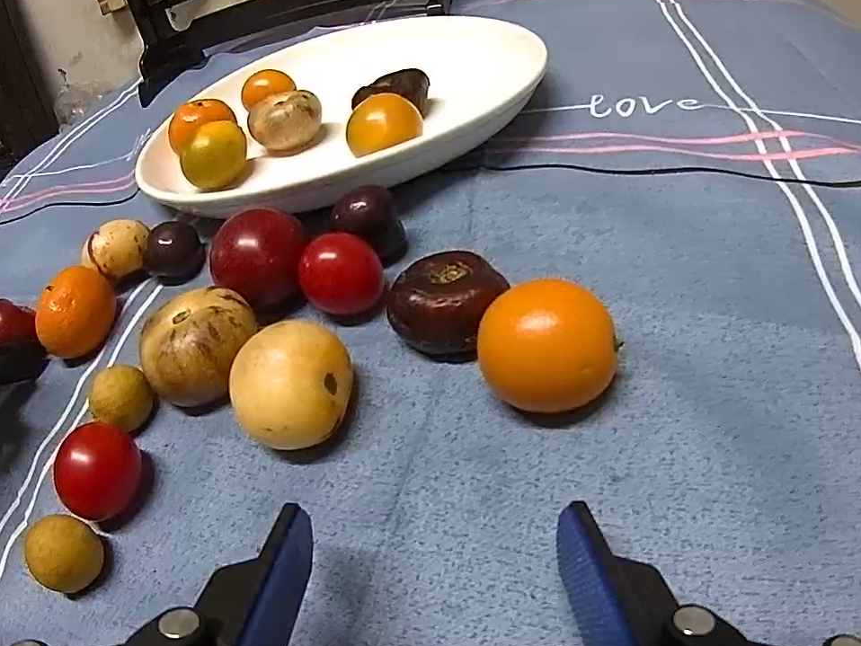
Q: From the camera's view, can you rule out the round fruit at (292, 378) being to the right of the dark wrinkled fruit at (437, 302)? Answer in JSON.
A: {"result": "yes"}
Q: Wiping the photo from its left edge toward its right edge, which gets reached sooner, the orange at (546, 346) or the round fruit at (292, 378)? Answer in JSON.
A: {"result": "the round fruit"}
